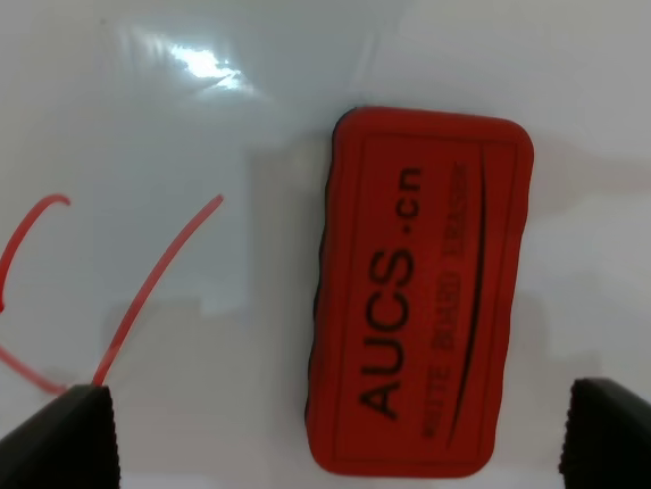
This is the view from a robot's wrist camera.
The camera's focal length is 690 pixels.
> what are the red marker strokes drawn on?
the glossy white surface
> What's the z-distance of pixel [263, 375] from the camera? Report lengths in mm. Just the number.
221
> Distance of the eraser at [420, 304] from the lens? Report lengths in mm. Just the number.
202
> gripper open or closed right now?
It's open, with the two black fingertips well apart.
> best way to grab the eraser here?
Close the fingers across its narrow width, gripping the two long sides.
